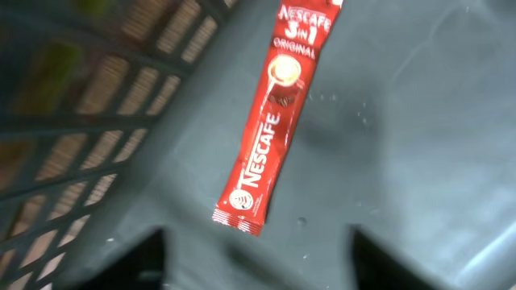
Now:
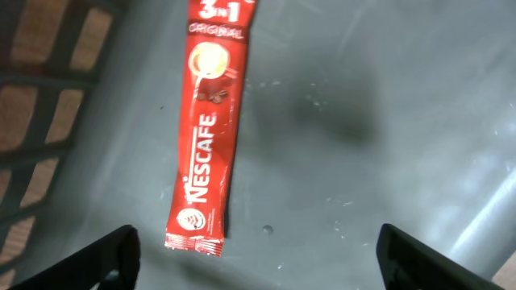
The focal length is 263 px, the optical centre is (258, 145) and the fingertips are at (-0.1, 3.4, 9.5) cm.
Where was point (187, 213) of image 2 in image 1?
[239, 193]
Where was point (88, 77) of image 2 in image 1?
[187, 69]
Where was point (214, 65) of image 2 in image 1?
[288, 75]
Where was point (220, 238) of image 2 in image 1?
[261, 221]
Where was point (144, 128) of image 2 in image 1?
[217, 116]
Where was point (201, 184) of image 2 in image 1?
[256, 171]
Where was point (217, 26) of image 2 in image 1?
[296, 44]
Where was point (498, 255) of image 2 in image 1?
[497, 288]
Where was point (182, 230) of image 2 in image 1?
[231, 208]
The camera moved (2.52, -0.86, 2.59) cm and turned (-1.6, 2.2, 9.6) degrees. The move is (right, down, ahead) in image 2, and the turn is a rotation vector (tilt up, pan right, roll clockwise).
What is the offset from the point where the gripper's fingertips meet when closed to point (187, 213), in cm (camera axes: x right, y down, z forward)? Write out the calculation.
In image 1: (239, 193)
Lens distortion: small
Without the rotation = (239, 193) rotated by (1.6, -2.2, -9.6) degrees = (237, 189)
Disparity in x = 237 − 187 = 50 px
Pixels from centre = 237 − 258 = -21 px
Depth = (focal length × move right − pixels from centre × move ahead) ÷ disparity = (263 × 2.52 − (-21) × 2.59) ÷ 50 = (662.76 − (-54.39)) ÷ 50 = 717.15 ÷ 50 = 14.3 cm
Right of the camera = (x − centre x) × depth ÷ focal length = (187 − 258) × 14.3 ÷ 263 = -3.9 cm
Down from the camera = (y − centre y) × depth ÷ focal length = (213 − 145) × 14.3 ÷ 263 = 3.7 cm
From the fingertips = (right, down, depth) − fingertips = (-3.9, 3.7, 14.3) − (-0.1, 3.4, 9.5) = (-3.8, 0.3, 4.8) cm
Between the fingers? no
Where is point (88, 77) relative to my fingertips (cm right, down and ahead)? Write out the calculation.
In image 1: (187, 69)
Lens distortion: small
Without the rotation = (187, 69) rotated by (1.6, -2.2, -9.6) degrees = (163, 74)
Disparity in x = 163 − 88 = 75 px
Pixels from centre = 163 − 258 = -95 px
Depth = (focal length × move right − pixels from centre × move ahead) ÷ disparity = (263 × 2.52 − (-95) × 2.59) ÷ 75 = (662.76 − (-246.05)) ÷ 75 = 908.81 ÷ 75 = 12.1 cm
Right of the camera = (x − centre x) × depth ÷ focal length = (88 − 258) × 12.1 ÷ 263 = -7.8 cm
Down from the camera = (y − centre y) × depth ÷ focal length = (77 − 145) × 12.1 ÷ 263 = -3.1 cm
From the fingertips = (right, down, depth) − fingertips = (-7.8, -3.1, 12.1) − (-0.1, 3.4, 9.5) = (-7.7, -6.5, 2.6) cm
Between the fingers? no
